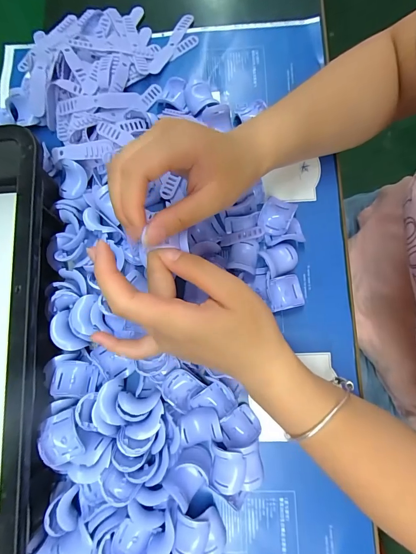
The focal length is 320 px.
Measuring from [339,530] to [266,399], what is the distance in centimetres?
15.5

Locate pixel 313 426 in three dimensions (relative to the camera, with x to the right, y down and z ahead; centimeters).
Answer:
(7.4, 10.5, 22.4)

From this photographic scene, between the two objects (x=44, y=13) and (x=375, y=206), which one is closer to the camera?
(x=375, y=206)

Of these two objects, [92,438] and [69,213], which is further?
[69,213]

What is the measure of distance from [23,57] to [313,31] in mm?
342

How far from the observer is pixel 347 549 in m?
0.275

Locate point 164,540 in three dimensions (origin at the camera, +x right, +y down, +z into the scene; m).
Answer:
(-0.036, 0.218, 0.265)

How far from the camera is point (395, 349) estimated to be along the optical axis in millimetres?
347

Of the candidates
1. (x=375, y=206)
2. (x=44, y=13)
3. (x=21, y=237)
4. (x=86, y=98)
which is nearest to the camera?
(x=21, y=237)

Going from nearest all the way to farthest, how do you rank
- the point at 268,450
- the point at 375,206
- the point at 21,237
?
the point at 21,237, the point at 268,450, the point at 375,206

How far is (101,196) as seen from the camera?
0.325 m

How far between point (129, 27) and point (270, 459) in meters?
0.491

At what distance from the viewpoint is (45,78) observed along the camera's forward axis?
33.5 centimetres

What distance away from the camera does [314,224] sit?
33.2 cm

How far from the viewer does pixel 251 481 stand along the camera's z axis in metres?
0.272

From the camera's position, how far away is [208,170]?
0.210 metres

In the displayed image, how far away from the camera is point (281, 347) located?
0.735ft

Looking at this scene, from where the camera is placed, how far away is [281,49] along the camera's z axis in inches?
14.63

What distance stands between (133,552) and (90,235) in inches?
11.06

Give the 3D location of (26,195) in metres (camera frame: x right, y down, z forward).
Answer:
(-0.153, -0.069, 0.271)

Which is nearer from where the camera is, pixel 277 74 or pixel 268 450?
pixel 268 450

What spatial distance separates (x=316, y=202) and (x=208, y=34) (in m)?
0.238

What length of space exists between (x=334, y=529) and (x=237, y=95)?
17.23 inches
